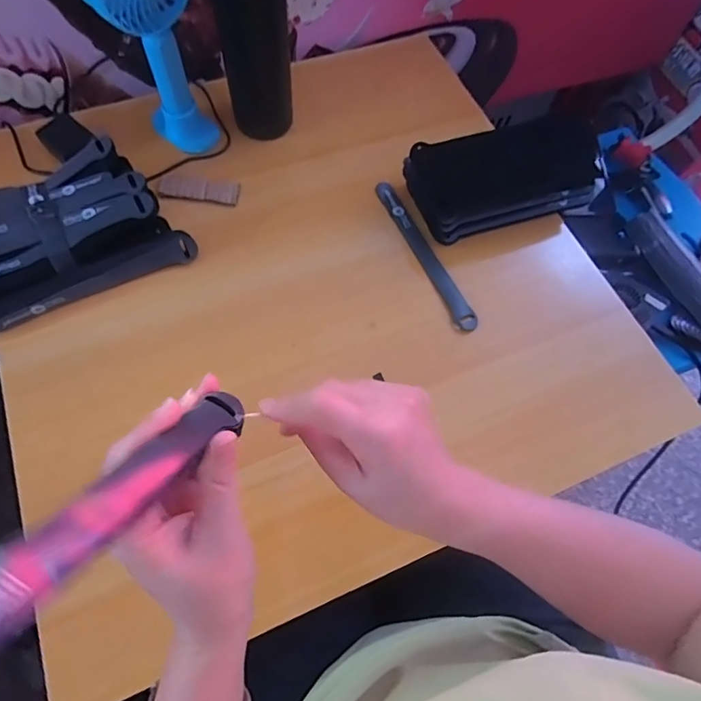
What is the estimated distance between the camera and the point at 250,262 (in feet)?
1.600

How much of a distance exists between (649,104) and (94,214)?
1198 millimetres

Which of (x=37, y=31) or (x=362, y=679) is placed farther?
(x=37, y=31)

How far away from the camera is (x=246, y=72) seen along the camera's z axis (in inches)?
20.31

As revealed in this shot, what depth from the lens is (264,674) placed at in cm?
38.7

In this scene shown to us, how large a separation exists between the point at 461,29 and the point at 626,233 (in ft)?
1.412

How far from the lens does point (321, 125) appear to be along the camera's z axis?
0.600 meters

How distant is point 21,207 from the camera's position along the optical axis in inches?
18.26

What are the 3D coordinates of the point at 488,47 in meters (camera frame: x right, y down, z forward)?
(0.232, -0.510, 0.796)

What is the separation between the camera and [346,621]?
1.408ft

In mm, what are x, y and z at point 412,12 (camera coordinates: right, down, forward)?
(92, -500, 699)

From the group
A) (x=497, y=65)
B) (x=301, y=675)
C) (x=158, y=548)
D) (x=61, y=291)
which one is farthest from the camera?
(x=497, y=65)

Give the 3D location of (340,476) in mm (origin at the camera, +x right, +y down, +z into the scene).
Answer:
(-6, 72, 267)

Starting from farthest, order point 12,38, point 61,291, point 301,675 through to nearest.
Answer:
point 12,38
point 61,291
point 301,675

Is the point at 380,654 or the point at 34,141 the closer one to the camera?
the point at 380,654

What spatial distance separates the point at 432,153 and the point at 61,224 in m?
0.382

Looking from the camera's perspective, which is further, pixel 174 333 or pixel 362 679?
pixel 174 333

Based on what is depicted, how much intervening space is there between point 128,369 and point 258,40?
1.201ft

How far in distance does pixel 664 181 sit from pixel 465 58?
1.236ft

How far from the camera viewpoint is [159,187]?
524 mm

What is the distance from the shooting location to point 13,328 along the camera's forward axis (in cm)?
43.9

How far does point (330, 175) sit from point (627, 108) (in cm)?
97.9

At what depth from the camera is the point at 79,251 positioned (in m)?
0.446
